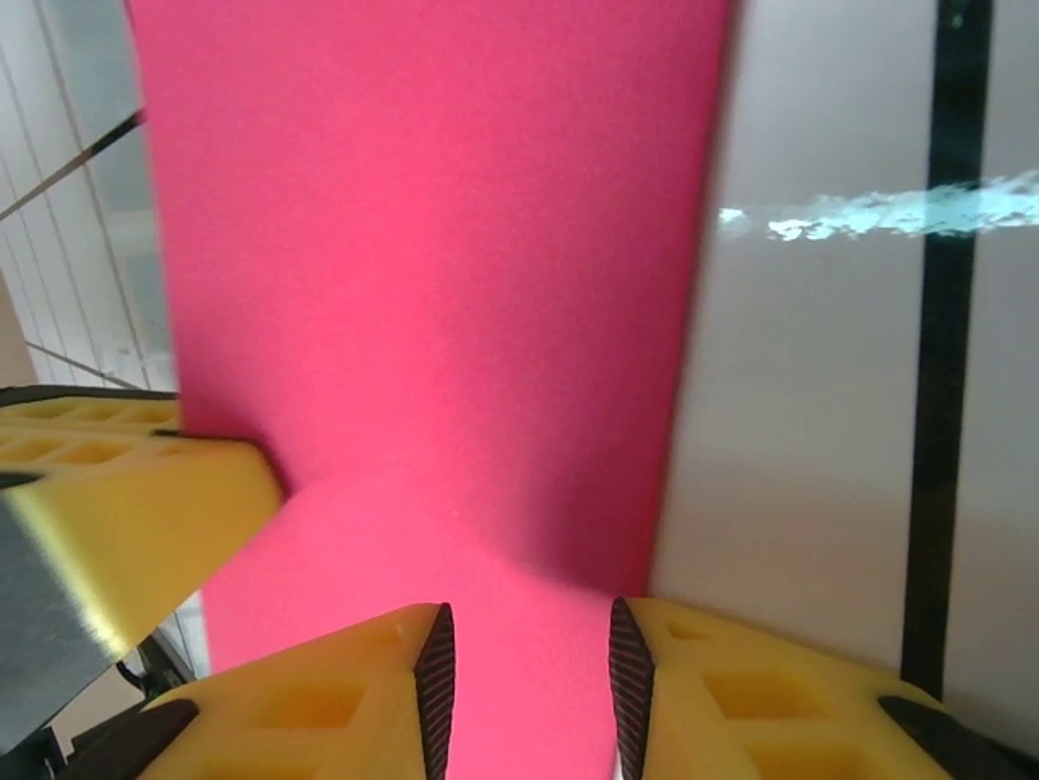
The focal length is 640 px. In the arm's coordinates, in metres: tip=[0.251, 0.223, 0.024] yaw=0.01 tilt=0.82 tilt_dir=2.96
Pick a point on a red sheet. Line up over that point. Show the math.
Red sheet: at (431, 203)
Where the gripper would land: (584, 600)
Error right in the image ≈ -0.026 m
Error up in the image ≈ 0.059 m
Image right, in the arm's axes = (cos(yaw), sin(yaw)) = (cos(0.01), sin(0.01)) = (1.000, 0.010)
Image up, in the arm's axes = (-sin(yaw), cos(yaw)) = (-0.010, 1.000)
Move = error right × image right + error up × image up = -0.026 × (1.000, 0.010) + 0.059 × (-0.010, 1.000) = (-0.027, 0.059) m
Goal = tip + move = (0.251, 0.223) + (-0.027, 0.059) = (0.224, 0.282) m
Length of the move = √((-0.027)² + 0.059²) = 0.065 m
Lined up before the move (within 0.02 m)? 0.065 ≥ 0.02, so no
